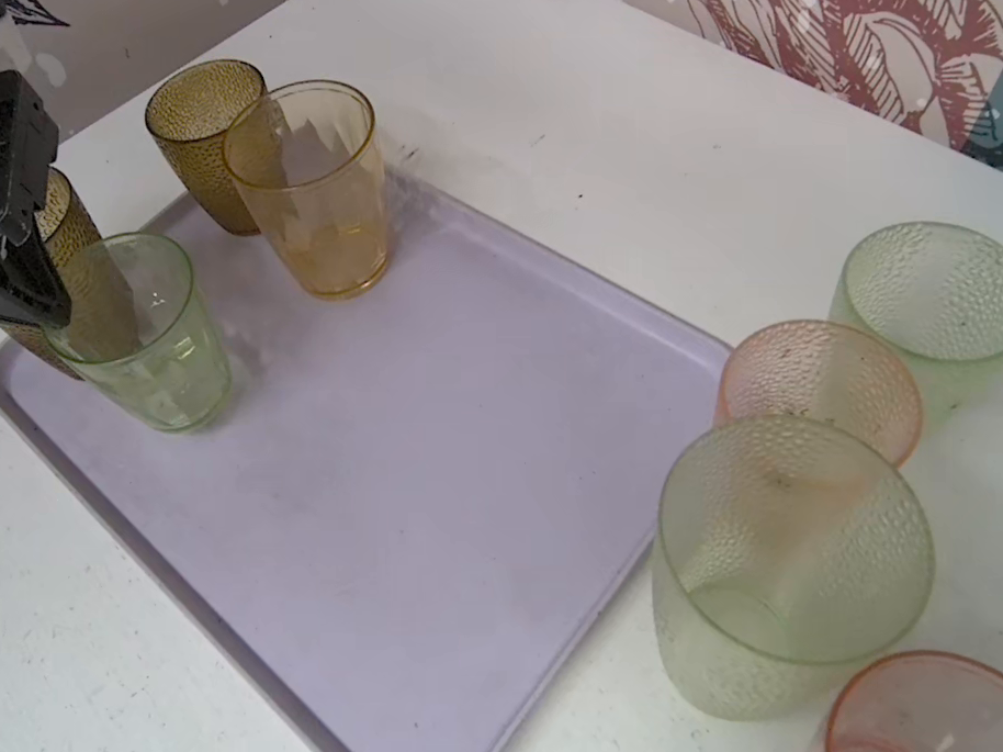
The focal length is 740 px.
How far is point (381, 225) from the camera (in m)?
0.431
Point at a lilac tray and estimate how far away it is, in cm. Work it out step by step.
Position in the image: (398, 526)
Endpoints: (188, 612), (564, 259)
Apparent size = sqrt((564 - 188)^2 + (612 - 259)^2) = 516 px
Actual size ≈ 27.4 cm
Depth = focal length * actual size / apparent size = 740 * 27.4 / 516 = 39.3 cm
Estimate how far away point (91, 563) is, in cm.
38.6
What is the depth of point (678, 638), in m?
0.250
